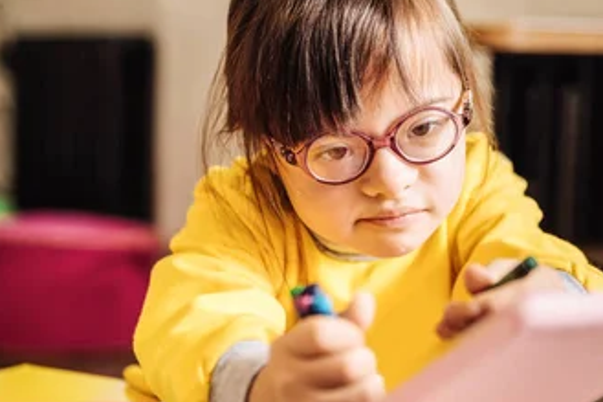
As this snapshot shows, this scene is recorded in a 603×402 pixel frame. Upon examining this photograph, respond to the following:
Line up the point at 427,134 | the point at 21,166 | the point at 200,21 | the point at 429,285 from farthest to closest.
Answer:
the point at 21,166 > the point at 200,21 > the point at 429,285 > the point at 427,134

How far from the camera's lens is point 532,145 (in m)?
1.88

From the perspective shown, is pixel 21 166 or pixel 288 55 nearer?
pixel 288 55

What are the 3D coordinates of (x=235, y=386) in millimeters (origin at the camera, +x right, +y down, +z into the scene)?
(-34, 95, 642)

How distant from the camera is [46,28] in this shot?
4.53 metres

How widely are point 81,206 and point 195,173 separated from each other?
2.59 feet

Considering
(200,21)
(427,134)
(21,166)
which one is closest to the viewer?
(427,134)

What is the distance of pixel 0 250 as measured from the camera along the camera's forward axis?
3.25 metres

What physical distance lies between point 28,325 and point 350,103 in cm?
264

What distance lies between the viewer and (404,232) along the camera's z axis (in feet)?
2.55

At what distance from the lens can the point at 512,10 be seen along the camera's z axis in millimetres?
2561

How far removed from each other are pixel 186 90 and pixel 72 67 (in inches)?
26.1

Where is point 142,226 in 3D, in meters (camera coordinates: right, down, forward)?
(-0.46, 0.07, 3.64)

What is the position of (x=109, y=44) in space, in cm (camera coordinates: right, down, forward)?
(-60, -49, 394)

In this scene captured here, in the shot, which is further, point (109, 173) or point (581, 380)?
point (109, 173)

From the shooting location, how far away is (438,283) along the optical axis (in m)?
0.91

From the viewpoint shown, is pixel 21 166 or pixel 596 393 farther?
pixel 21 166

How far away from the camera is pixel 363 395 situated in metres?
0.53

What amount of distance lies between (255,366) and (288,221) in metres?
0.23

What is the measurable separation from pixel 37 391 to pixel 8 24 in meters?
4.01

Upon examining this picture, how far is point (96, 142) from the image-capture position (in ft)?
13.4

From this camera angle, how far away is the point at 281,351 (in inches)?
21.9
